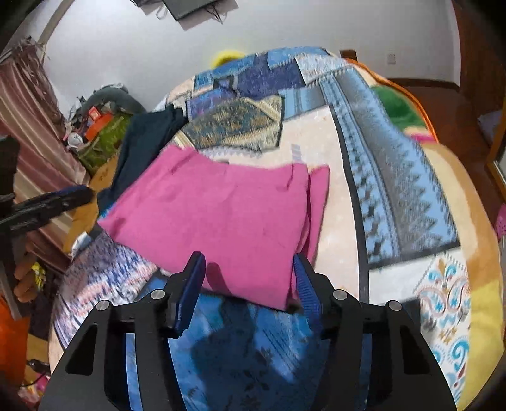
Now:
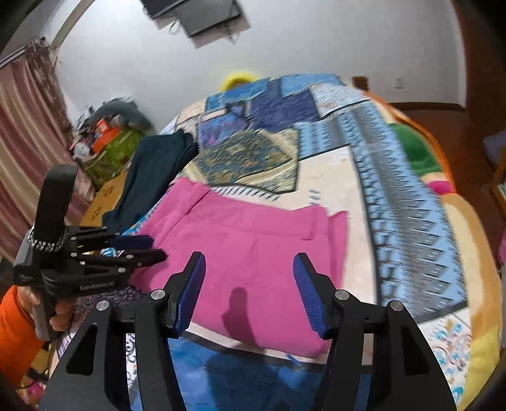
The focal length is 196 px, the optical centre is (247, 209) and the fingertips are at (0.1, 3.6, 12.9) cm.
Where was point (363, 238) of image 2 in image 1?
[342, 180]
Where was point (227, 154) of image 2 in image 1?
[213, 121]
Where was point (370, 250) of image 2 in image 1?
[350, 191]
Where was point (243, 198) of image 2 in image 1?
[227, 158]
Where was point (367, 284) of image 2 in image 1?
[348, 222]
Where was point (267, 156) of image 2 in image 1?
[252, 119]
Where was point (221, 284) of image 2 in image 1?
[204, 237]
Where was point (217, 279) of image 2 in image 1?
[200, 232]
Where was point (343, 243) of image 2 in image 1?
[323, 188]
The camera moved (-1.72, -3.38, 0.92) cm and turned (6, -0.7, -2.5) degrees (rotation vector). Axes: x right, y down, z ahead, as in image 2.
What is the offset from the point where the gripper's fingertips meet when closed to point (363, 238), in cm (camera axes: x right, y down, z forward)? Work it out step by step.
Same point in image 1: (342, 180)
Lens distortion: too large to triangulate
Depth by eye ≈ 16.3 cm
Right of the camera ≈ 11.2 cm
Down from the camera ≈ 2.7 cm
Offset = (right, down, depth) − fingertips = (11.2, 2.7, 16.3) − (0.1, 3.6, 12.9) = (11.1, -0.9, 3.4) cm
Would closing now pinch that exact spot? no
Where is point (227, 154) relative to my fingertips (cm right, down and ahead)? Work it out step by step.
Same point in image 1: (213, 121)
Lens distortion: too large to triangulate
Depth by eye ≈ 35.3 cm
Right of the camera ≈ -3.7 cm
Down from the camera ≈ -10.2 cm
Offset = (right, down, depth) − fingertips = (-3.7, -10.2, 35.3) − (0.1, 3.6, 12.9) = (-3.8, -13.8, 22.4) cm
Would closing now pinch that exact spot? no
